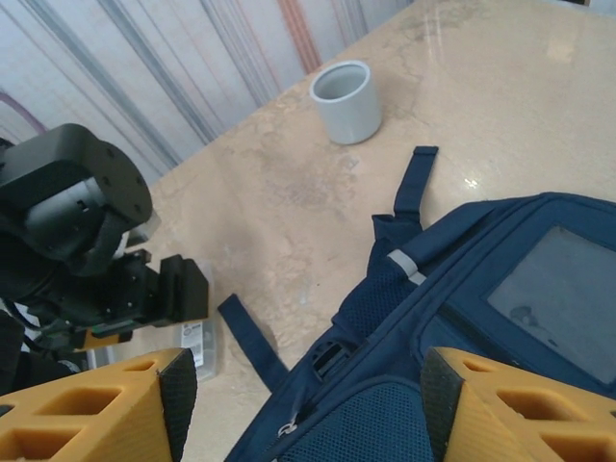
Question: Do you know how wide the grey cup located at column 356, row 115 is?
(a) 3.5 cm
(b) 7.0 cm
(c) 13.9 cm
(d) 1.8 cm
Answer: (b)

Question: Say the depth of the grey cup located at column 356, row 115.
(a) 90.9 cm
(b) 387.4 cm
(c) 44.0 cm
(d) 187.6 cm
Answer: (c)

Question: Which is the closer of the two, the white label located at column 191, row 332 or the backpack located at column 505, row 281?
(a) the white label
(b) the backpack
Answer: (b)

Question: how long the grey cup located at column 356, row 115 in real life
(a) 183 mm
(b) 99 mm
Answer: (b)

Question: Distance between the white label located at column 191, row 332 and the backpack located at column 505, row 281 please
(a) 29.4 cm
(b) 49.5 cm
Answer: (a)

